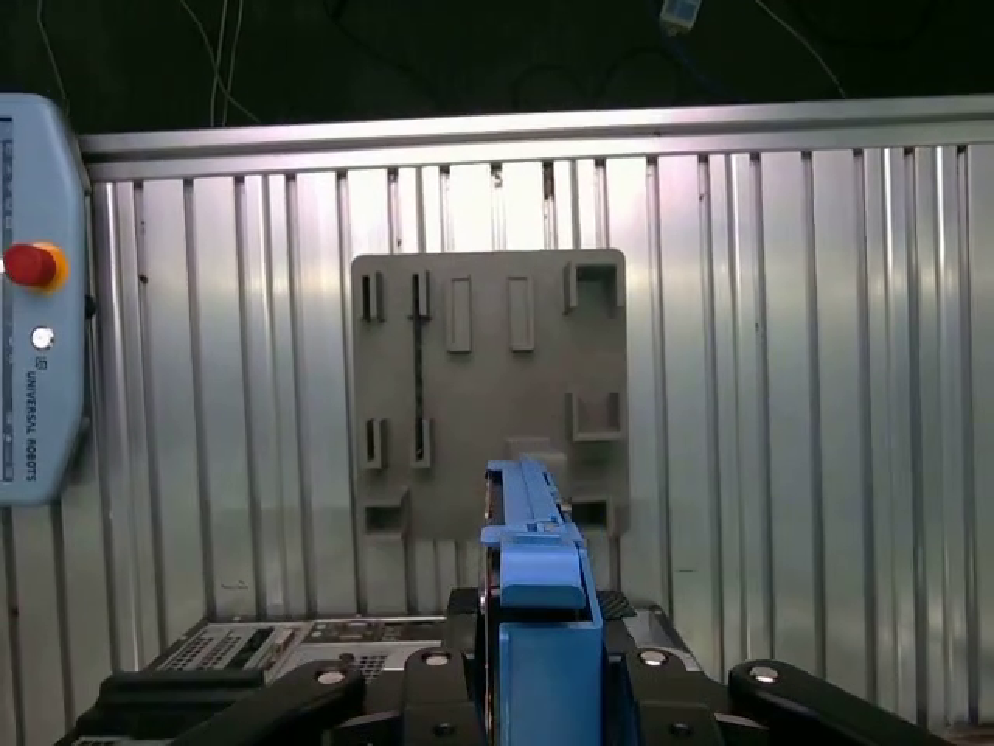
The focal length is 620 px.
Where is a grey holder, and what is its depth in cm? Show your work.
Location: (491, 356)
Opposite edges: (357, 398), (627, 393)
Apparent span = √((627 − 357)² + (398 − 393)²) = 270 px
True span ≈ 20.5 cm
Distance from the camera = focal length × true span / apparent span = 620 × 20.5 / 270 = 47.1 cm
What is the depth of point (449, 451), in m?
0.470
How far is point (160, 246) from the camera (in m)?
0.476
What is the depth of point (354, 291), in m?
0.447
